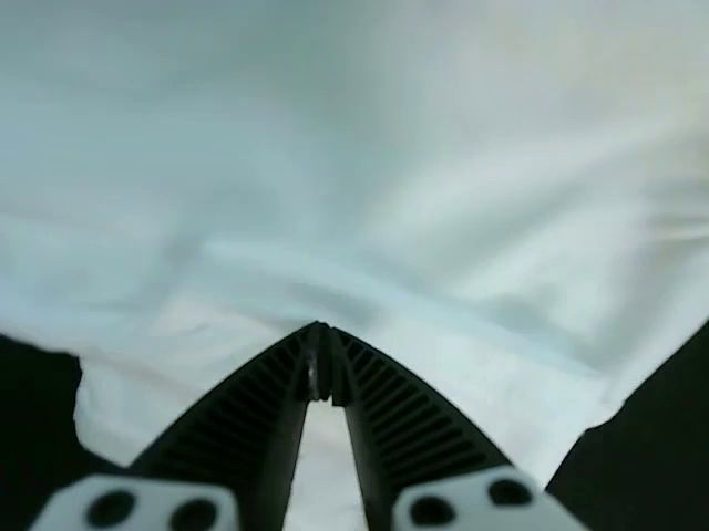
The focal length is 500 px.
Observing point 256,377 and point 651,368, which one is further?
point 651,368

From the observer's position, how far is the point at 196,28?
131 millimetres

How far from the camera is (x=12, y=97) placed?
0.131 m

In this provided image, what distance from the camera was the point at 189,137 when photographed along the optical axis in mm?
141

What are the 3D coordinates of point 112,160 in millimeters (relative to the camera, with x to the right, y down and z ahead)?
(-70, -29, 137)

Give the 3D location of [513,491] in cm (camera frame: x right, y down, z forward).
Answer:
(2.2, 3.6, 7.9)

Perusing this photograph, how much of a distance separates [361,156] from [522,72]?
49 mm

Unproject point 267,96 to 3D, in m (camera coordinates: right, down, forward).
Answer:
(-0.029, -0.047, 0.139)

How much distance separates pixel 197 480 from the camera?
84mm

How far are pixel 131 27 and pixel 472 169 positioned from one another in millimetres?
99

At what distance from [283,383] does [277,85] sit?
81mm

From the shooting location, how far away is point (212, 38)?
0.433 ft

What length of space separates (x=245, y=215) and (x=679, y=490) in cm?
17.3

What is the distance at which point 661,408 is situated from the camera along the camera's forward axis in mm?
164

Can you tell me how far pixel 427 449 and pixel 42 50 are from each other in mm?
135

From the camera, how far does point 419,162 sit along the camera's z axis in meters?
0.144

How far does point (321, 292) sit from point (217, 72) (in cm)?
6.7

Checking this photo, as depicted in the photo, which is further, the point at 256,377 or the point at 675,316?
the point at 675,316

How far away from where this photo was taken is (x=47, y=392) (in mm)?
163

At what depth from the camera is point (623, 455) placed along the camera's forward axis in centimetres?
16.9

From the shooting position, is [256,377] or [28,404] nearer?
[256,377]
